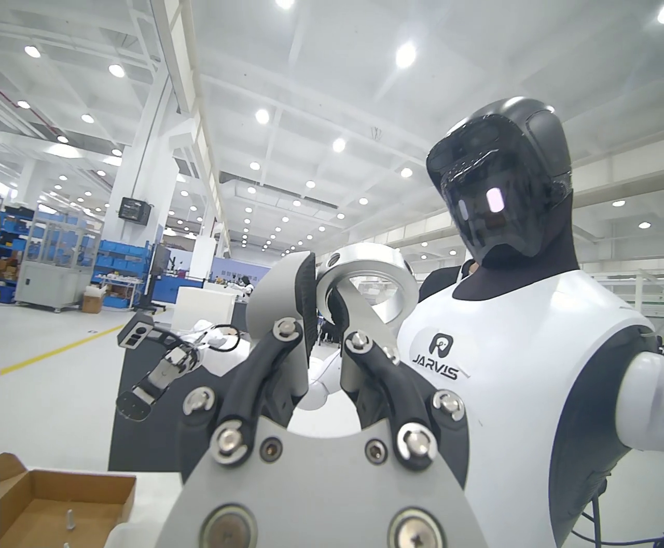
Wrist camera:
Query: If I'm looking through this camera, how far away is the point at 316,158?
Result: ~7.03 metres
Query: If I'm looking through this camera, how far away is the point at 188,180?
Result: ~7.15 metres
Query: If I'm looking through this camera, how far away is the point at 381,438?
Result: ~0.06 metres
Query: If I'm looking through this camera, how far away is the point at 353,225?
Result: ~9.24 metres
Query: If I'm looking through this camera, how far away is the point at 322,37?
Result: ~4.36 metres
Query: If I'm looking through this camera, how far away is the point at 115,462?
Result: ~1.03 metres
